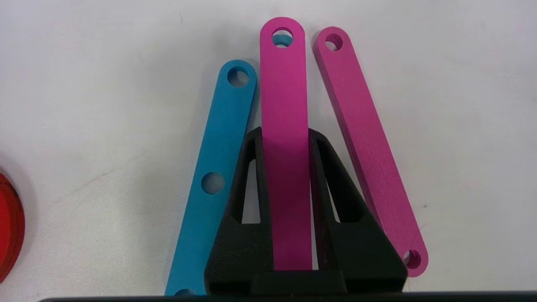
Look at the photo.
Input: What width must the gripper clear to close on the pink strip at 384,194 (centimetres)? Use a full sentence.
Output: The width of the pink strip at 384,194 is 1.9 cm.
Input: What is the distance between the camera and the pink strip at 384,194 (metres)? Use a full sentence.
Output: The depth of the pink strip at 384,194 is 0.131 m.
